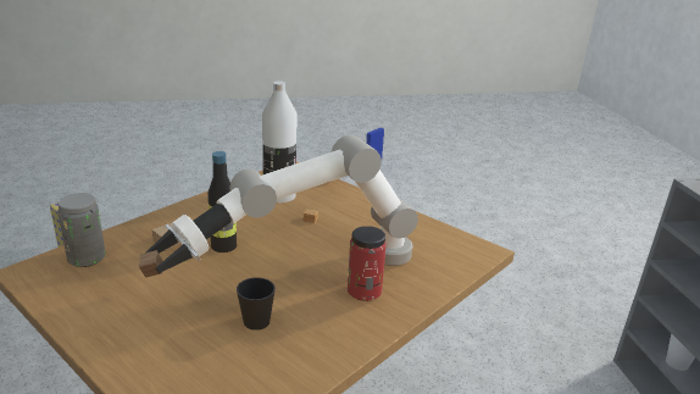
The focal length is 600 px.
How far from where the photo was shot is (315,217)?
1.484 meters

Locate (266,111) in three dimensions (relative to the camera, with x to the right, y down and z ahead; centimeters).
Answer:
(-20.8, -21.3, 148.8)

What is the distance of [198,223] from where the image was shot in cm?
112.5

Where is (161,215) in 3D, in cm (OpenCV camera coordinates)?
(-47.6, 4.6, 148.5)

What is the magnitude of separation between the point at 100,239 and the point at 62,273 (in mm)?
106

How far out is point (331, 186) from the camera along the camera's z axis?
168.7 centimetres

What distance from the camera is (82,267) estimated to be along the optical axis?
49.57 inches

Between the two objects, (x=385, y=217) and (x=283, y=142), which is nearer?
(x=385, y=217)

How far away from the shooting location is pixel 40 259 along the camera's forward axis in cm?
127.8

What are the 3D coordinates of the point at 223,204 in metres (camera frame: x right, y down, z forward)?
(-0.244, 0.014, 1.146)

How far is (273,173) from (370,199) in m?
0.215

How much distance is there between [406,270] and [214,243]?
1.426 feet

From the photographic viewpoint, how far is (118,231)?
1.405 m

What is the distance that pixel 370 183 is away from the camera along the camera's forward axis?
1230mm

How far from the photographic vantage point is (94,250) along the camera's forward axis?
1.254 metres

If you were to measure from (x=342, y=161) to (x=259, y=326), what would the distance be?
0.356 m

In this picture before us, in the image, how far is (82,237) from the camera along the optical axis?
1.224 metres

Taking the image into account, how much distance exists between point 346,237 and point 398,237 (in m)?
0.170

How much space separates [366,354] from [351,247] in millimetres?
210
